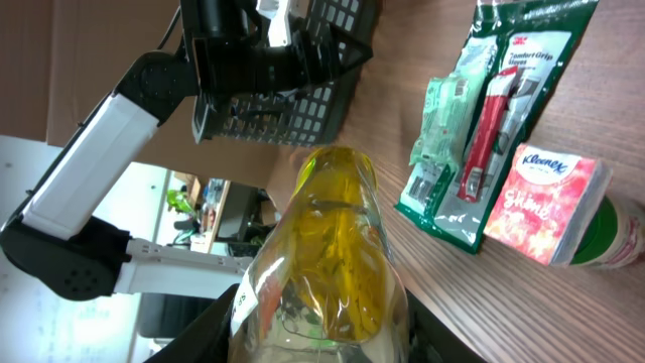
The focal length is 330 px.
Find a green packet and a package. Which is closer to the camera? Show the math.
Green packet: pixel (454, 91), depth ≈ 40.2 cm
Package: pixel (556, 185), depth ≈ 21.0 cm
Compare the depths: 21.0 < 40.2
Closer to the camera: package
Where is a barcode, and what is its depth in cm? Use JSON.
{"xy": [421, 186], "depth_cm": 45.0}
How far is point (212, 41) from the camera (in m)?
0.346
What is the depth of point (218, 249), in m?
2.641
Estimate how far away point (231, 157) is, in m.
0.983
